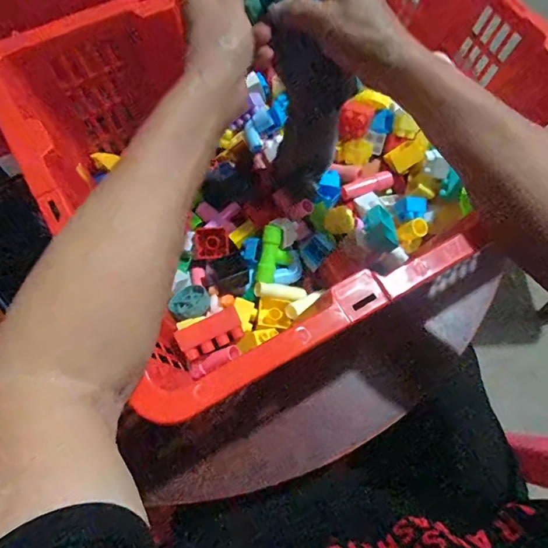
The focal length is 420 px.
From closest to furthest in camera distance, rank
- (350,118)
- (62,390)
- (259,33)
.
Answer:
(62,390) → (259,33) → (350,118)

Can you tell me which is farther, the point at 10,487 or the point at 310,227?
the point at 310,227

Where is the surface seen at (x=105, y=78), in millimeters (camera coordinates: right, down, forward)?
(-168, -194, 418)

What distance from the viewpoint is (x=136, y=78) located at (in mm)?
433

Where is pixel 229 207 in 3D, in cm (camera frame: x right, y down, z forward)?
(-4.8, -7.3, 46.2)

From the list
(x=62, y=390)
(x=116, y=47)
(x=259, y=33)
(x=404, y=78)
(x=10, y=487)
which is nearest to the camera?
(x=10, y=487)

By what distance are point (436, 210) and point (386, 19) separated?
202 millimetres

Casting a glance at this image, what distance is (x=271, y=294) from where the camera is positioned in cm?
41.8

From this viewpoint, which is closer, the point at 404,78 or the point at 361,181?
the point at 404,78

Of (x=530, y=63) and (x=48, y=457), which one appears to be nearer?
(x=48, y=457)

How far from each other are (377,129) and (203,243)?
0.235 metres

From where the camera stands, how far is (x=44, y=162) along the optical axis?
318mm

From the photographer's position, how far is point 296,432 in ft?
1.323

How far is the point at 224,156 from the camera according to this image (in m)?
0.490

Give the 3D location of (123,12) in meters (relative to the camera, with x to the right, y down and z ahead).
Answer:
(-0.138, -0.240, 0.386)

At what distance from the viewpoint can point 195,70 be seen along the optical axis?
0.274 meters

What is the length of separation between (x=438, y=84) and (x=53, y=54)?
0.331m

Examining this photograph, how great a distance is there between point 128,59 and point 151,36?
0.105 feet

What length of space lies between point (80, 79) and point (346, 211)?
28.9 centimetres

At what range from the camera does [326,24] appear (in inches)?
11.85

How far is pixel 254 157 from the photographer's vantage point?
18.77 inches

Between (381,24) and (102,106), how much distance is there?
0.290 m

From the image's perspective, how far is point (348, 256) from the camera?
42.0 cm
